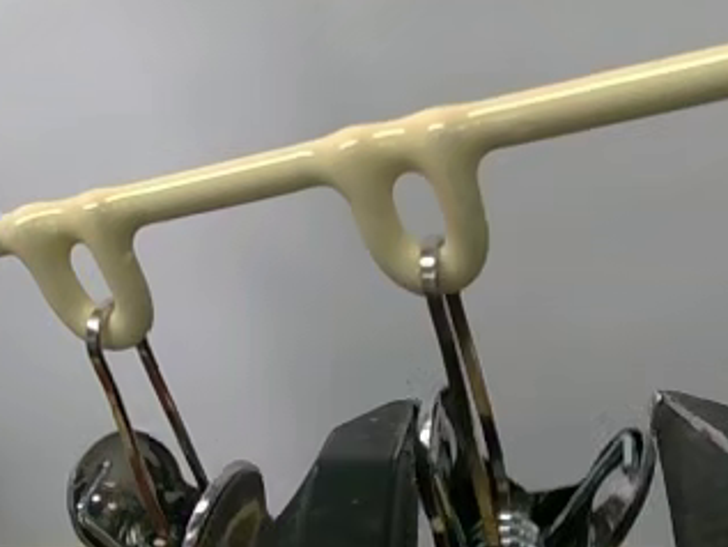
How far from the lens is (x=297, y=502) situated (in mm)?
81

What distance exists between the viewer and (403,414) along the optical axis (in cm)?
9.5

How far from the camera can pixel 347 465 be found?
0.083 metres

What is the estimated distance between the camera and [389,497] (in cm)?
7.8

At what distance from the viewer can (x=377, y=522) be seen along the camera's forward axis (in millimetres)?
75
